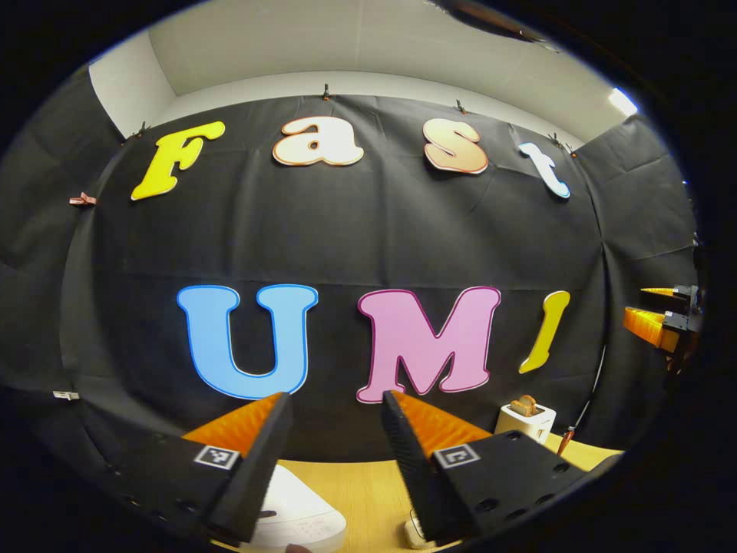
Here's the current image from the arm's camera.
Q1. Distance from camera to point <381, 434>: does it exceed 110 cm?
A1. no

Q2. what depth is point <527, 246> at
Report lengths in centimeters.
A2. 52.4 cm

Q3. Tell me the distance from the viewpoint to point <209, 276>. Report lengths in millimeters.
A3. 460 mm

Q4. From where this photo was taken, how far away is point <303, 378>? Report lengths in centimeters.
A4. 48.1 cm

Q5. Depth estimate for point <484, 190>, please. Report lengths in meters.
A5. 0.577 m

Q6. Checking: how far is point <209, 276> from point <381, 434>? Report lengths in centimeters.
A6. 61.8 cm

